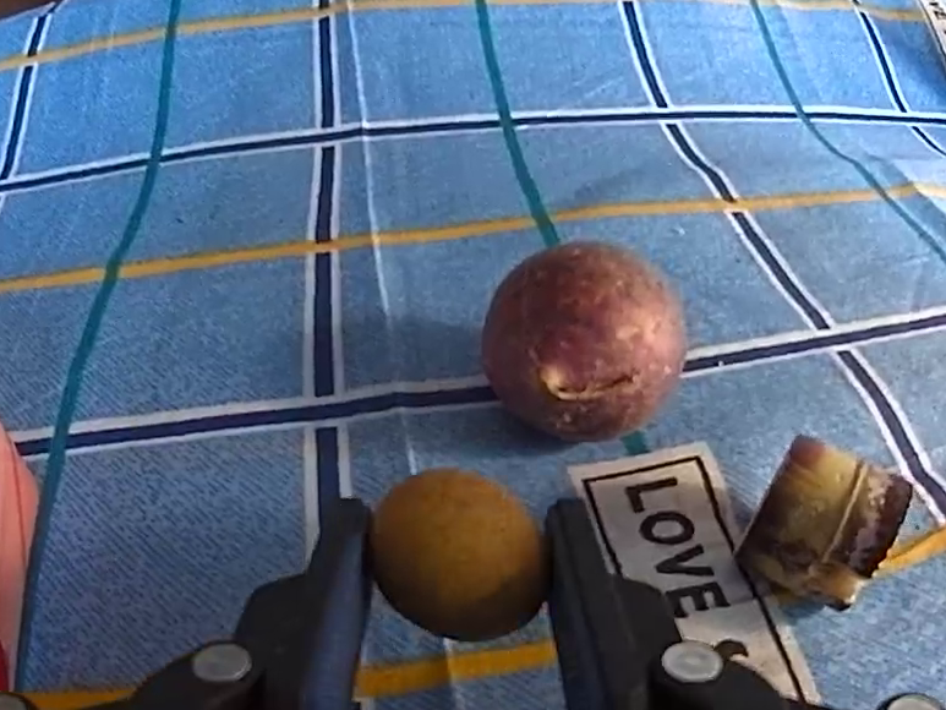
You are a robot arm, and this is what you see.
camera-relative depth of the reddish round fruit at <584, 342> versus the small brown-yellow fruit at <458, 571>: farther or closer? farther
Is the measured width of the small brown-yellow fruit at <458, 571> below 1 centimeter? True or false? False
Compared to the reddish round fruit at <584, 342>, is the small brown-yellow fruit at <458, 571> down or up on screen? down
